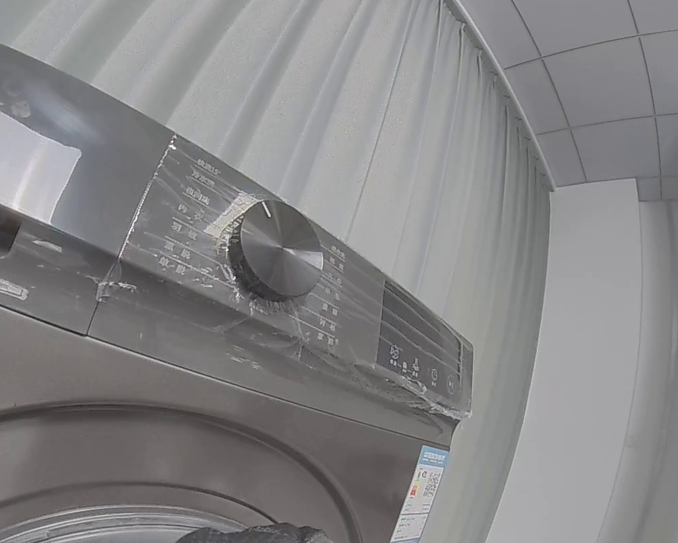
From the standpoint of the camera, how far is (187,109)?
77.7cm

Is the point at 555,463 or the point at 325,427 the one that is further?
the point at 555,463

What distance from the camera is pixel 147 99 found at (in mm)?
690

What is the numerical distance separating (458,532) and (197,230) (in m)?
2.178

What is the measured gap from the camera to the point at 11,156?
0.393 ft

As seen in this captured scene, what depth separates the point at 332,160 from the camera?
1.059 m

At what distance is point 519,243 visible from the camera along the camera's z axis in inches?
84.39

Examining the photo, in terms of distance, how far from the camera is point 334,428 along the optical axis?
244mm

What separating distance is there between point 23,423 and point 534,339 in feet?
8.864

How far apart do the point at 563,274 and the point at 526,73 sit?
4.667 feet

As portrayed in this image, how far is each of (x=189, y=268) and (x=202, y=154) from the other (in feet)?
0.243

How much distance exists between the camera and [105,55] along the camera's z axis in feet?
2.127

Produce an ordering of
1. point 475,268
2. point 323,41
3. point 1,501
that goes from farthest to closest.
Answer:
1. point 475,268
2. point 323,41
3. point 1,501

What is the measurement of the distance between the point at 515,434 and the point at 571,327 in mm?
851

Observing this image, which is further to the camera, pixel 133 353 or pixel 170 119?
pixel 170 119

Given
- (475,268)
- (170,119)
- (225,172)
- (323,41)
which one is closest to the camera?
(225,172)

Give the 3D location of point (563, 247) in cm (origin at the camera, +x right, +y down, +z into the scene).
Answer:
(176.4, -24.9, 259.2)

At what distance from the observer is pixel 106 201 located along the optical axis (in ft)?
0.493

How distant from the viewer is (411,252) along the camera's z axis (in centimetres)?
127.4

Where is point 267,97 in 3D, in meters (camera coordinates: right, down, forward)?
(-0.180, -0.483, 0.928)

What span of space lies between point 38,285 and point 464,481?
78.19 inches

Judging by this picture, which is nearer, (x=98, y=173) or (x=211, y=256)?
(x=98, y=173)

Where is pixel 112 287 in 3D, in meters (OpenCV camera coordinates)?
(-0.110, 0.004, 0.150)
